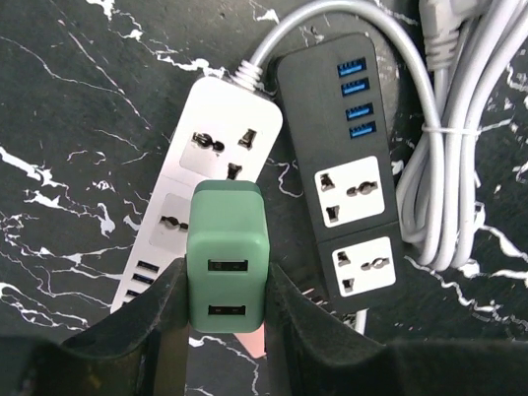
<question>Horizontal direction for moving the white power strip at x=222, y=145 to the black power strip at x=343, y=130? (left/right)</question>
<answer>right</answer>
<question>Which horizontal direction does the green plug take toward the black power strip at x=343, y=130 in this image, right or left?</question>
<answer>right</answer>
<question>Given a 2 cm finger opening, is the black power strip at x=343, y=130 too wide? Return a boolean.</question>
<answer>true</answer>
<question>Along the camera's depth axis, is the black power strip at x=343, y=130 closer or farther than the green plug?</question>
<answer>farther</answer>
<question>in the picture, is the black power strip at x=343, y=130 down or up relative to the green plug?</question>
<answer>up</answer>
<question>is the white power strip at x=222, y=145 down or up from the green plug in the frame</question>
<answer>up</answer>
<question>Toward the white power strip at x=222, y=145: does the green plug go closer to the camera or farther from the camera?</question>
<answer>farther</answer>
